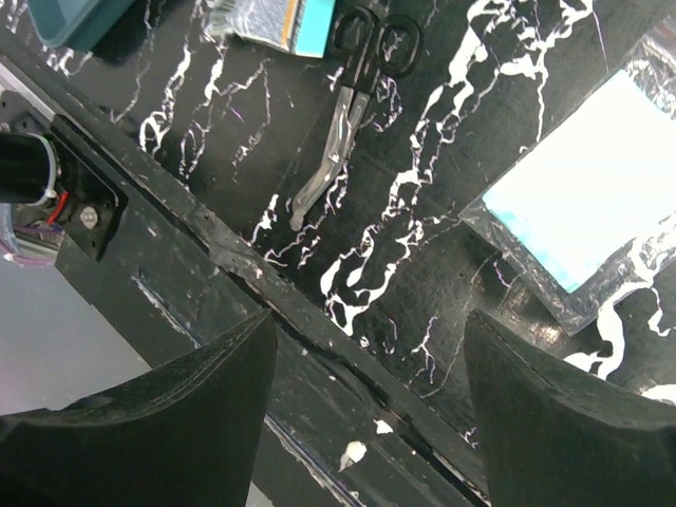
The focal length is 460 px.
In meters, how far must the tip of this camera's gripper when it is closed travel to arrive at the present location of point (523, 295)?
0.133

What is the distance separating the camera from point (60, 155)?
0.428m

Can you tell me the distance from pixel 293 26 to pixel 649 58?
0.210 meters

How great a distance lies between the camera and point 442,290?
0.268 meters

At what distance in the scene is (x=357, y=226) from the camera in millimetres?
293

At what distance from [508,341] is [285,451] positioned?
0.892ft

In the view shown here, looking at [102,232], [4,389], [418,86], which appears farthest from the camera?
[4,389]

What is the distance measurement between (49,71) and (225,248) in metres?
0.262

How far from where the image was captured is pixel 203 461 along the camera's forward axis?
87mm

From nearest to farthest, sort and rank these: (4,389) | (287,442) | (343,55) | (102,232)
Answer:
(343,55) < (287,442) < (102,232) < (4,389)

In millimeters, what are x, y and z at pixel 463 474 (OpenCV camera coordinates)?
(77, 136, 273)

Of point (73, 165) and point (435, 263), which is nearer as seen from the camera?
point (435, 263)

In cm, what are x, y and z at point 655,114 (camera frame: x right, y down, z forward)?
(15.0, -6.6, 20.4)

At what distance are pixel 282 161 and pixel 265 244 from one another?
0.060 metres

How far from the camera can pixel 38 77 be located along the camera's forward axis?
1.495ft

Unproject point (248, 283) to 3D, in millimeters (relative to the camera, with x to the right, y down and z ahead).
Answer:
(-66, 23, 347)

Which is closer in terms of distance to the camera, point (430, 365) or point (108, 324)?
point (430, 365)

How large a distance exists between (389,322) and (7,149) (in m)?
0.345

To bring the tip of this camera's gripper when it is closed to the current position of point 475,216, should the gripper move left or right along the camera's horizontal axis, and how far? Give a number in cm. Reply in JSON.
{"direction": "right", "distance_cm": 6.6}

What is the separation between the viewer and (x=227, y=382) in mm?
100

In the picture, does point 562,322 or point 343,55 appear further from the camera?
point 343,55

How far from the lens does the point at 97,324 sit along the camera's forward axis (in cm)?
43.6

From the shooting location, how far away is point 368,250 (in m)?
0.290

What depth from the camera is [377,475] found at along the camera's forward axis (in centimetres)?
30.2

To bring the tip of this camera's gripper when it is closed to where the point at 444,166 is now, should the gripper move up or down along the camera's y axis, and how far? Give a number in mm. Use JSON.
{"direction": "up", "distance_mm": 71}

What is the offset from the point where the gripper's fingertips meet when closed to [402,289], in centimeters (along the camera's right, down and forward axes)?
(3.0, 0.2, 13.1)

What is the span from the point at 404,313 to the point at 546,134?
13.0 cm
